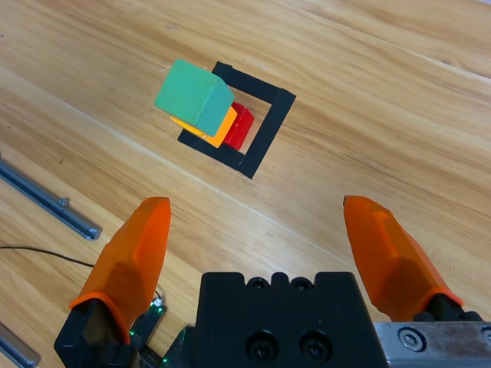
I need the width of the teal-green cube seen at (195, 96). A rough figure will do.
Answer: 5cm
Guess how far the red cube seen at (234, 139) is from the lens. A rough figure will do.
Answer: 31cm
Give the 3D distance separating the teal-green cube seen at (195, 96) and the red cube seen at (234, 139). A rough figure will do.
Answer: 9cm
